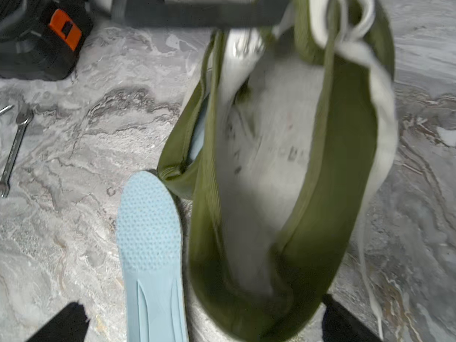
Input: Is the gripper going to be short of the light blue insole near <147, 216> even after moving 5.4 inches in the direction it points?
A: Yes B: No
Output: A: Yes
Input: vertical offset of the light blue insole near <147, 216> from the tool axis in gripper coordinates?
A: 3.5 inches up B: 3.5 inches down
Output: B: 3.5 inches down
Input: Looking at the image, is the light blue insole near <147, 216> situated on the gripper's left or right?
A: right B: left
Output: B: left
